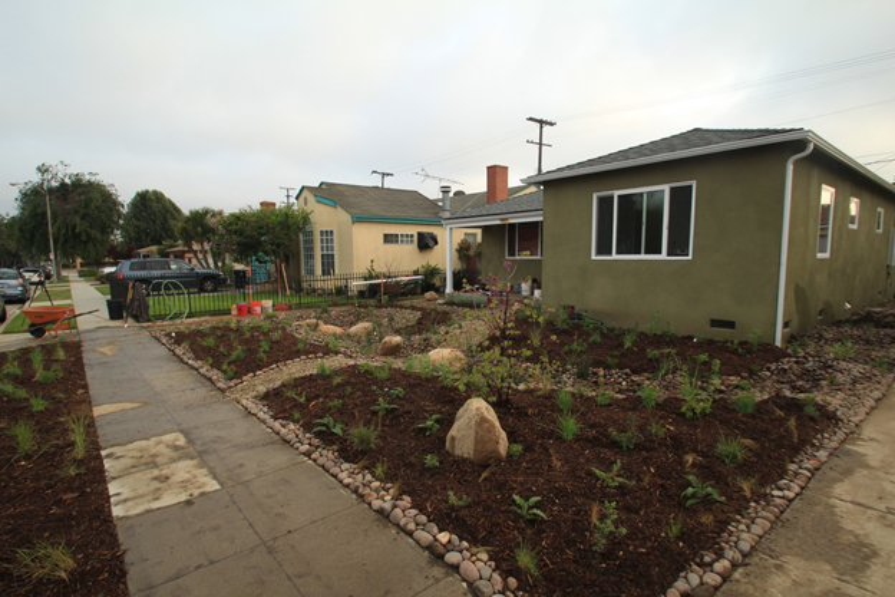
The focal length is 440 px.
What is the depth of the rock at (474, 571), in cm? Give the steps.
Edges: (458, 568), (489, 577)
Actual size ≈ 17.4 cm
Size in the image = √((489 - 458)² + (577 - 568)²) = 32 px
Depth = focal length · actual size / size in the image = 440 · 17.4 / 32 = 239.2 cm
